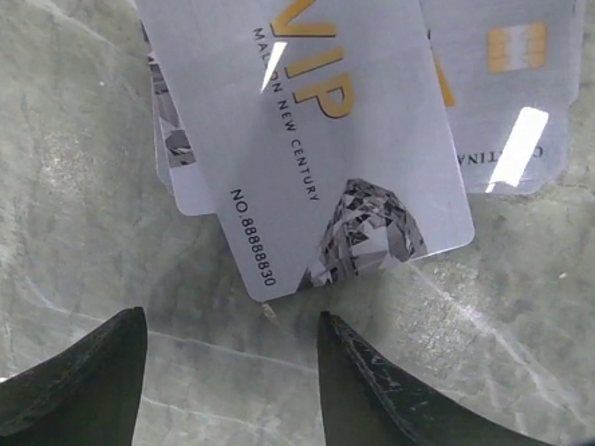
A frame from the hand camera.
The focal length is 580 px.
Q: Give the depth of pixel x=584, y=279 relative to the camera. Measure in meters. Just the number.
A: 0.145
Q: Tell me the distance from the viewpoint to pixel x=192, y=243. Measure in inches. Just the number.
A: 5.8
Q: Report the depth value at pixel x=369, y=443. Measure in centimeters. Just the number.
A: 8.6
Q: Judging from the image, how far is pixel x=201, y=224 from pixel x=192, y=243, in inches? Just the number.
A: 0.2
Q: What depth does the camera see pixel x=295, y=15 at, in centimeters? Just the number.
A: 12.0
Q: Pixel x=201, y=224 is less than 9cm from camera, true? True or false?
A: false
